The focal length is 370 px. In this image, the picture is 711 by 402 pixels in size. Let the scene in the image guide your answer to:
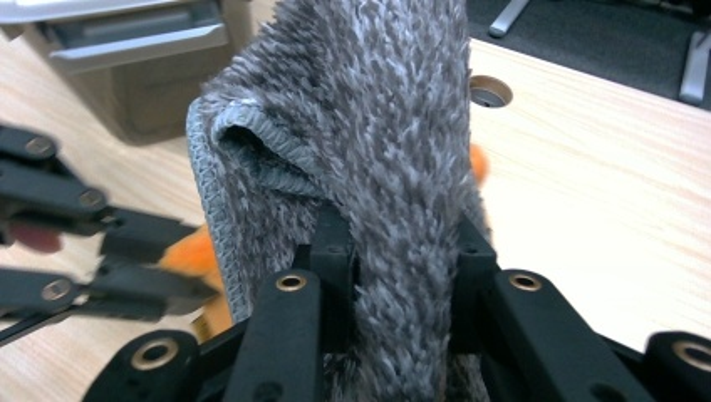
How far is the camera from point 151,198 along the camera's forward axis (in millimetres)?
275

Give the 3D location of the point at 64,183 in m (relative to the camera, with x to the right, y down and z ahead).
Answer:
(-0.092, -0.005, 0.115)

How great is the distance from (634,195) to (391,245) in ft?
1.04

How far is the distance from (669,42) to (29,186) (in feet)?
7.41

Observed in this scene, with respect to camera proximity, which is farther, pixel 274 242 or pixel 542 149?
pixel 542 149

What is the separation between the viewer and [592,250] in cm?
26.5

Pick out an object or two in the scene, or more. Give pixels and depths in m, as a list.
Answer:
- shaggy grey cloth [378, 126]: 0.071 m

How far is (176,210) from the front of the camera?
27.0 cm

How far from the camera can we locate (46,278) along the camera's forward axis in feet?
0.33

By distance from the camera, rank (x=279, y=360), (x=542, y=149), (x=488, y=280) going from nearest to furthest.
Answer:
(x=279, y=360) < (x=488, y=280) < (x=542, y=149)

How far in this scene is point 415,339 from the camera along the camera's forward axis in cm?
7.0

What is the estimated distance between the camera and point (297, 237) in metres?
0.10

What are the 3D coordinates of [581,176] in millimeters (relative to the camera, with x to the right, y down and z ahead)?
(190, -20, 304)

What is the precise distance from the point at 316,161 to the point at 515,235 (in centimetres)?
22.1

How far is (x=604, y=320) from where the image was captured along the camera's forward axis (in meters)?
0.23

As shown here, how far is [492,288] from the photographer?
71 mm

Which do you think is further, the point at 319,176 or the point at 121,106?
the point at 121,106

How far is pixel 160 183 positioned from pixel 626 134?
41.1 cm
